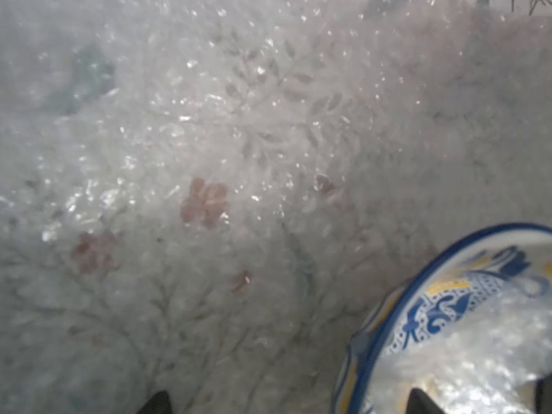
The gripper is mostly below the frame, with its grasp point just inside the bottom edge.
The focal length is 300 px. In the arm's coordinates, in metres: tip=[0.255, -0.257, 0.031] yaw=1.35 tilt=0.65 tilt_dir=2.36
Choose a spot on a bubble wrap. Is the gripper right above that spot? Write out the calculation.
Bubble wrap: at (166, 159)
Spot straight below the gripper: (287, 404)
Offset right in the picture: about -0.037 m
Offset up in the picture: about 0.075 m
Picture right, in the arm's axes = (cos(yaw), sin(yaw)) = (cos(1.35), sin(1.35)) = (0.219, 0.976)
Picture up, in the arm's axes = (-sin(yaw), cos(yaw)) = (-0.976, 0.219)
Move = offset right * picture right + offset up * picture up = -0.037 * (0.219, 0.976) + 0.075 * (-0.976, 0.219) = (-0.081, -0.020) m
New position = tip + move = (0.255, -0.257) + (-0.081, -0.020) = (0.174, -0.277) m
Length of the move = sqrt((-0.081)^2 + (-0.020)^2) = 0.083 m
Lined up (within 0.02 m)? 0.083 >= 0.02, so no
